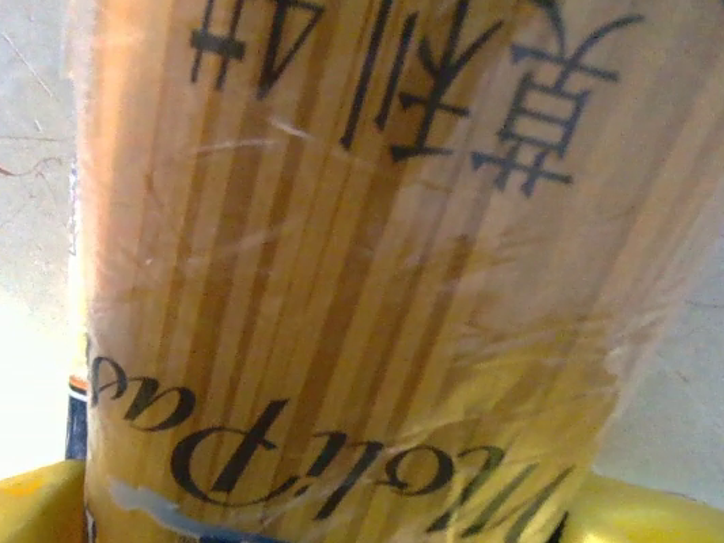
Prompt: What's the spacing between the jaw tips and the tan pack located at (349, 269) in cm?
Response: The tan pack located at (349, 269) is located 5.8 centimetres from the end effector's fingertips.

